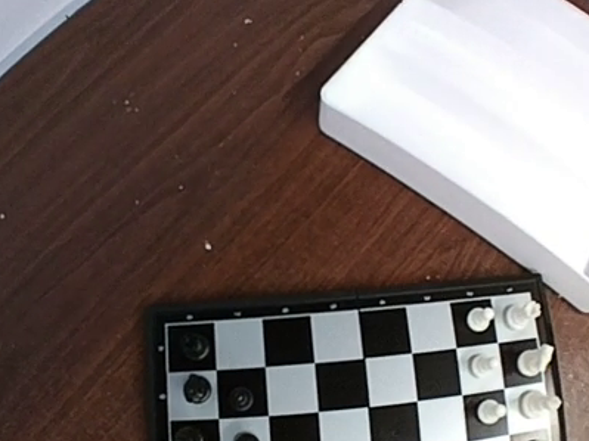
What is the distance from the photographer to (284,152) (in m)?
0.386

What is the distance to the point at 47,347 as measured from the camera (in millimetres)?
321

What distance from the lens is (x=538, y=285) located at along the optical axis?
13.10 inches

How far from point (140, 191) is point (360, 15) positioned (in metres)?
0.264

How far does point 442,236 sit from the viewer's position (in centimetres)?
36.2

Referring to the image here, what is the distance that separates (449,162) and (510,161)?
55 millimetres

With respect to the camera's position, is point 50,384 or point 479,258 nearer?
point 50,384

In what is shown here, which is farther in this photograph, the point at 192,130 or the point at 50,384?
the point at 192,130

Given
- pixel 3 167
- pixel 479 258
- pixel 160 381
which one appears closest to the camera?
pixel 160 381

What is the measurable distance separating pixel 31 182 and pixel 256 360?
240 millimetres

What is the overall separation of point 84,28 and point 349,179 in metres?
0.303

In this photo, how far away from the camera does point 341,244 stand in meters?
0.358

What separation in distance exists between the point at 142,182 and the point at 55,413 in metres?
0.187

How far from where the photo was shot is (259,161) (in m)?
0.383

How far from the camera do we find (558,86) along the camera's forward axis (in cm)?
42.3

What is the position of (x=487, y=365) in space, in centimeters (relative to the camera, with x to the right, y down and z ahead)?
(12.8, 9.1, 30.0)

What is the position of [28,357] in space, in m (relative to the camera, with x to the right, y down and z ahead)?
(-0.194, 0.099, 0.318)

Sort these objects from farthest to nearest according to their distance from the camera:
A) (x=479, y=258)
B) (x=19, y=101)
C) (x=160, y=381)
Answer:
(x=19, y=101)
(x=479, y=258)
(x=160, y=381)

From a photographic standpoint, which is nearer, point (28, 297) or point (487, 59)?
point (28, 297)

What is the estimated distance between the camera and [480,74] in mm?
421

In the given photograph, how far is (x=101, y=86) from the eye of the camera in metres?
0.413

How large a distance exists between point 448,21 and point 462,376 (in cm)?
32.8

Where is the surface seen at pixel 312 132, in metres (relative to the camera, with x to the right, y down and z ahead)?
(0.015, -0.071, 0.395)
